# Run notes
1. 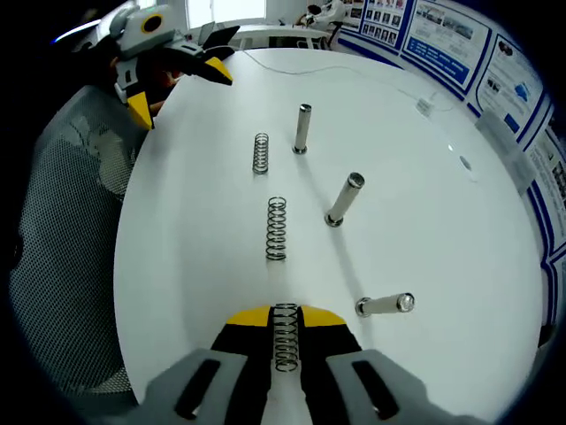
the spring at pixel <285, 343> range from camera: 12 cm.
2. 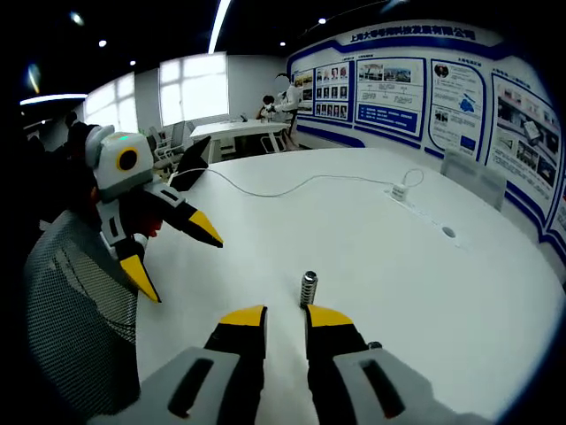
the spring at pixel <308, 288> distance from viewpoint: 18 cm.
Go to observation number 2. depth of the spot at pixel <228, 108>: 379 cm.
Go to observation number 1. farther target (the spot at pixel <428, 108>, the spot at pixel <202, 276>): The spot at pixel <428, 108>.
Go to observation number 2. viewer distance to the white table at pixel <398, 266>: 25 cm.
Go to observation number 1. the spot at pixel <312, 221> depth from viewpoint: 16 cm.
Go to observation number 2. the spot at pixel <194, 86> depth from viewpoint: 313 cm.
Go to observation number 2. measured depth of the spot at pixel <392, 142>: 204 cm.
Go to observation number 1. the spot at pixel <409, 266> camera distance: 15 cm.
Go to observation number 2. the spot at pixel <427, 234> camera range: 31 cm.
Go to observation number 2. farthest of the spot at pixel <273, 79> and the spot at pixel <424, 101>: The spot at pixel <273, 79>.
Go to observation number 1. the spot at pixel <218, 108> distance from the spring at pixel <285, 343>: 32 cm.
